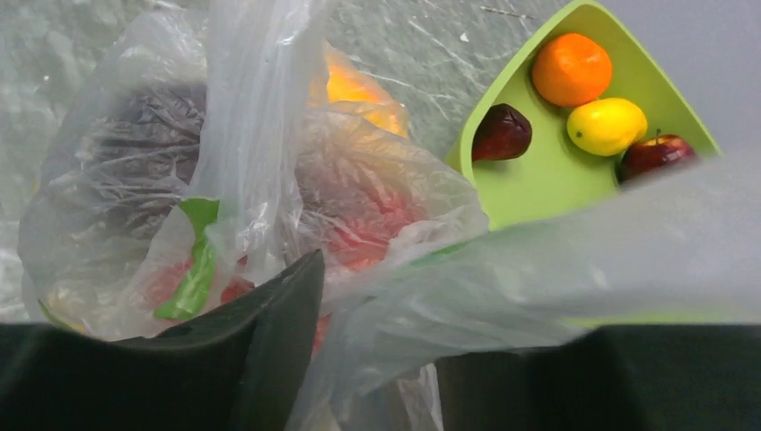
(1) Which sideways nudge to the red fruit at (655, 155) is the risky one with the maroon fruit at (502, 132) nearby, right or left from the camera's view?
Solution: left
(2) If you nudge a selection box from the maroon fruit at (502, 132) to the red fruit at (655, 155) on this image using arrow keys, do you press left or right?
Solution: right
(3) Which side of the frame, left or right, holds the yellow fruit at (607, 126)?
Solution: right
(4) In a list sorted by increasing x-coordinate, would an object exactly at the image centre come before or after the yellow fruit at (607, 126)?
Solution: before
